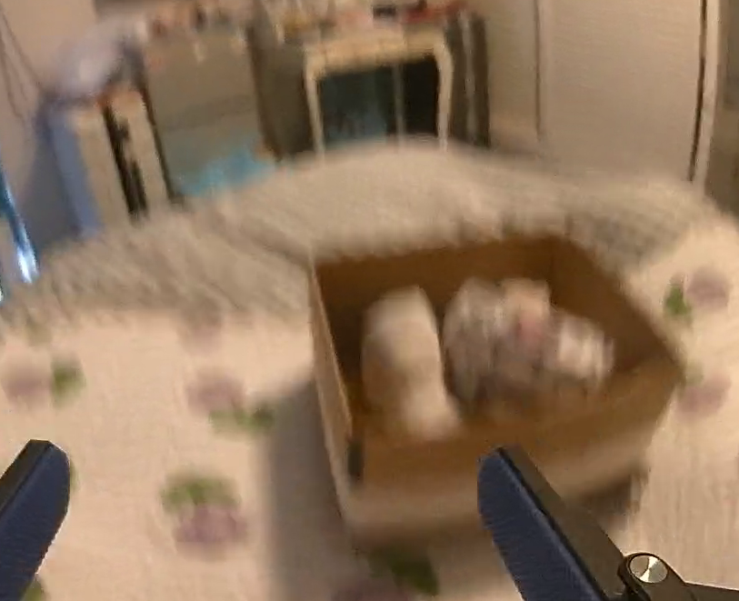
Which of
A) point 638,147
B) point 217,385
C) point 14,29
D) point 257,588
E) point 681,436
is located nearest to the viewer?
point 257,588

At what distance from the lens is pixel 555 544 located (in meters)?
0.084

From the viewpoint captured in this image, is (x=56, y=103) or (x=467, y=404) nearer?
(x=467, y=404)

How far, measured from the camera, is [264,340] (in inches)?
18.48

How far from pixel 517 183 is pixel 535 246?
25.0 centimetres

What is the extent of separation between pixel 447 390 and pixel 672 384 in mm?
160

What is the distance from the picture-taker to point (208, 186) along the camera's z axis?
5.280 ft

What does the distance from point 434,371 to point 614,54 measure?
2.233 metres

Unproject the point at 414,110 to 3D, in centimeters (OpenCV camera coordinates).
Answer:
(23.4, -90.0, 257.9)

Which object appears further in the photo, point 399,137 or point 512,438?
point 399,137

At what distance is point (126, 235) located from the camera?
0.616 meters

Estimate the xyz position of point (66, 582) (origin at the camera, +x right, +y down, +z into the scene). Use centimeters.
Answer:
(-17.0, 16.9, 26.4)

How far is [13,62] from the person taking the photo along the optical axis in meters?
1.574

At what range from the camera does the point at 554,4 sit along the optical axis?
2150 mm

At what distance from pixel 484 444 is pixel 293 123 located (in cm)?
203.3

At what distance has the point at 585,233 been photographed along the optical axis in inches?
21.61

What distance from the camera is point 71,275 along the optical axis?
535 millimetres

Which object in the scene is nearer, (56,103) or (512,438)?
(512,438)

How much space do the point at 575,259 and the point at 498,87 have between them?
2.470 metres

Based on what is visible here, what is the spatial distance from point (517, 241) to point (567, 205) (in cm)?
18.8

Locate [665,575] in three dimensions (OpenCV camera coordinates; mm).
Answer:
(49, 42, 72)

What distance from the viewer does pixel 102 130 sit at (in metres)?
1.537

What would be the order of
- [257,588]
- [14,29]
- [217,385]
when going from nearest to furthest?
1. [257,588]
2. [217,385]
3. [14,29]
